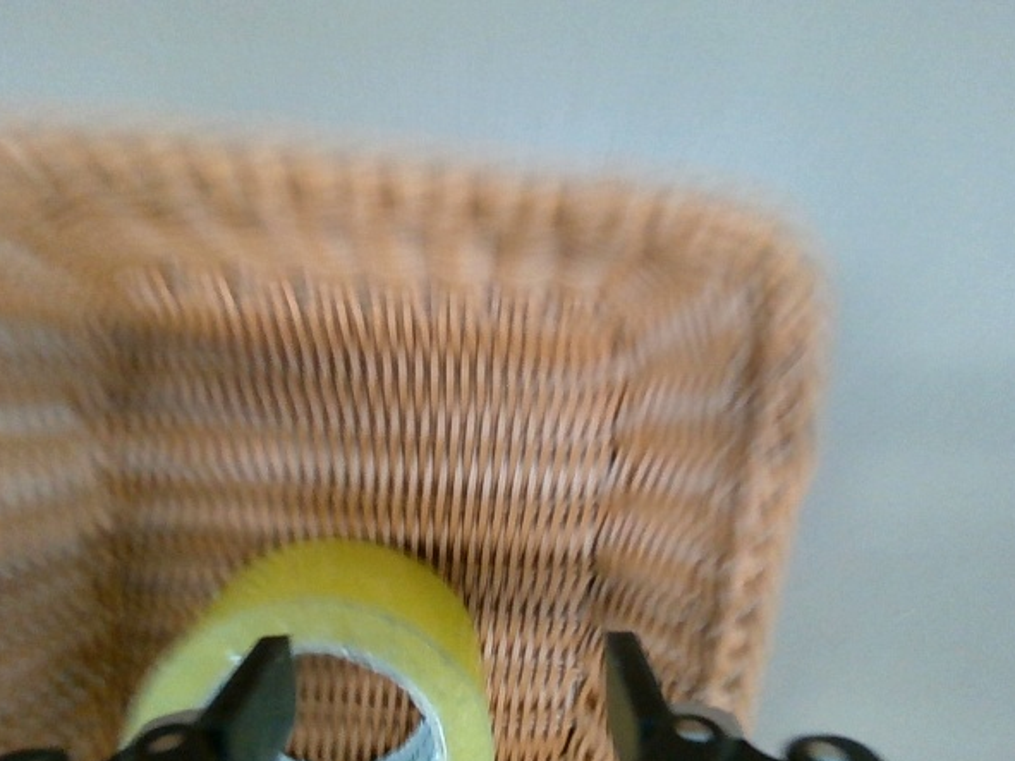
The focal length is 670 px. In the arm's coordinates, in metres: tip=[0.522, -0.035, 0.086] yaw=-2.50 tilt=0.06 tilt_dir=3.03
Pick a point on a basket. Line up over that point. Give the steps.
Basket: at (222, 351)
Spot straight below the gripper: (450, 541)
Error right in the picture ≈ -0.076 m
Error up in the picture ≈ 0.072 m
Picture right, in the arm's axes = (cos(yaw), sin(yaw)) = (cos(-2.50), sin(-2.50)) = (-0.801, -0.598)
Picture up, in the arm's axes = (-sin(yaw), cos(yaw)) = (0.598, -0.801)
Move = error right · picture right + error up · picture up = -0.076 · (-0.801, -0.598) + 0.072 · (0.598, -0.801) = (0.104, -0.012) m
New position = tip + move = (0.522, -0.035) + (0.104, -0.012) = (0.626, -0.047) m
Distance to move = √(0.104² + (-0.012)²) = 0.105 m
Lined up already (within 0.02 m)? 0.105 ≥ 0.02, so no
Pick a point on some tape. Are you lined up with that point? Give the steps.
Tape: at (359, 602)
Spot straight below the gripper: (450, 541)
Error right in the picture ≈ -0.026 m
Error up in the picture ≈ 0.000 m
Picture right, in the arm's axes = (cos(yaw), sin(yaw)) = (cos(-2.50), sin(-2.50)) = (-0.801, -0.598)
Picture up, in the arm's axes = (-sin(yaw), cos(yaw)) = (0.598, -0.801)
Move = error right · picture right + error up · picture up = -0.026 · (-0.801, -0.598) + 0.000 · (0.598, -0.801) = (0.021, 0.016) m
New position = tip + move = (0.522, -0.035) + (0.021, 0.016) = (0.543, -0.019) m
Distance to move = √(0.021² + 0.016²) = 0.026 m
Lined up (within 0.02 m)? 0.026 ≥ 0.02, so no
